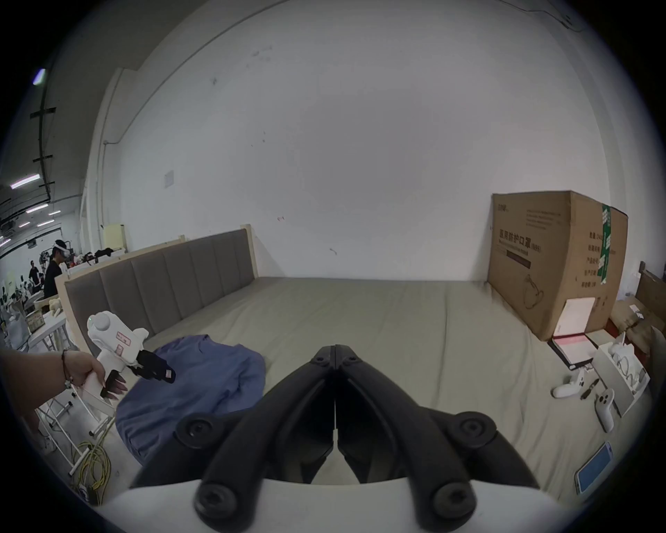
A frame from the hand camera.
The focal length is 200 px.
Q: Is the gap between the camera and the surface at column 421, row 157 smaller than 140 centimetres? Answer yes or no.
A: yes
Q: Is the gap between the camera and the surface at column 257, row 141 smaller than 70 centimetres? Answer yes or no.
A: no
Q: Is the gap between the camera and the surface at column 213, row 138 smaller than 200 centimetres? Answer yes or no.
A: yes
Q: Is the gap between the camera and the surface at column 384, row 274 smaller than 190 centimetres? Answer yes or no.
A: yes
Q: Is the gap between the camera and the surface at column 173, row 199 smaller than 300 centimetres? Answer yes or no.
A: yes
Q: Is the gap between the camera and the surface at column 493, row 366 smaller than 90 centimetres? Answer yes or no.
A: yes
